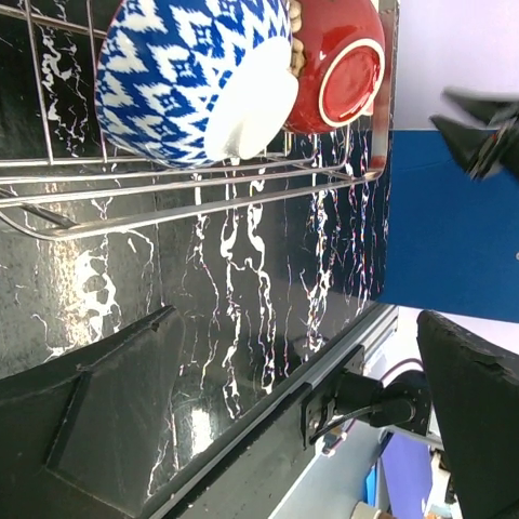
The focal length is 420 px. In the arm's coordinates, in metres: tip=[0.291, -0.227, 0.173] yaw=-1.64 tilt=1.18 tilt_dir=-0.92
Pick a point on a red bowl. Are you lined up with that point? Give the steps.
Red bowl: at (341, 32)
Going straight down, the gripper lands at: (36, 265)
Error right in the image ≈ 0.126 m
Error up in the image ≈ 0.133 m
Image right, in the arm's axes = (cos(yaw), sin(yaw)) = (cos(-1.64), sin(-1.64)) = (-0.069, -0.998)
Image up, in the arm's axes = (-sin(yaw), cos(yaw)) = (0.998, -0.069)
Move = error right · image right + error up · image up = 0.126 · (-0.069, -0.998) + 0.133 · (0.998, -0.069) = (0.124, -0.135) m
Target = tip + move = (0.291, -0.227) + (0.124, -0.135) = (0.415, -0.362) m
Distance to move = √(0.124² + (-0.135)²) = 0.183 m
Lined up (within 0.02 m)? 0.183 ≥ 0.02, so no
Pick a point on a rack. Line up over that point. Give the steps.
Rack: at (1, 189)
Going straight down, the gripper lands at: (36, 265)
Error right in the image ≈ -0.012 m
Error up in the image ≈ 0.040 m
Image right, in the arm's axes = (cos(yaw), sin(yaw)) = (cos(-1.64), sin(-1.64)) = (-0.069, -0.998)
Image up, in the arm's axes = (-sin(yaw), cos(yaw)) = (0.998, -0.069)
Move = error right · image right + error up · image up = -0.012 · (-0.069, -0.998) + 0.040 · (0.998, -0.069) = (0.041, 0.009) m
Target = tip + move = (0.291, -0.227) + (0.041, 0.009) = (0.332, -0.218) m
Distance to move = √(0.041² + 0.009²) = 0.042 m
Lined up before moving (within 0.02 m)? 0.042 ≥ 0.02, so no
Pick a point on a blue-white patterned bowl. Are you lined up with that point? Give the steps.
Blue-white patterned bowl: at (196, 89)
Going straight down, the gripper lands at: (36, 265)
Error right in the image ≈ 0.017 m
Error up in the image ≈ 0.084 m
Image right, in the arm's axes = (cos(yaw), sin(yaw)) = (cos(-1.64), sin(-1.64)) = (-0.069, -0.998)
Image up, in the arm's axes = (-sin(yaw), cos(yaw)) = (0.998, -0.069)
Move = error right · image right + error up · image up = 0.017 · (-0.069, -0.998) + 0.084 · (0.998, -0.069) = (0.083, -0.023) m
Target = tip + move = (0.291, -0.227) + (0.083, -0.023) = (0.374, -0.250) m
Distance to move = √(0.083² + (-0.023)²) = 0.086 m
Lined up (within 0.02 m)? 0.086 ≥ 0.02, so no
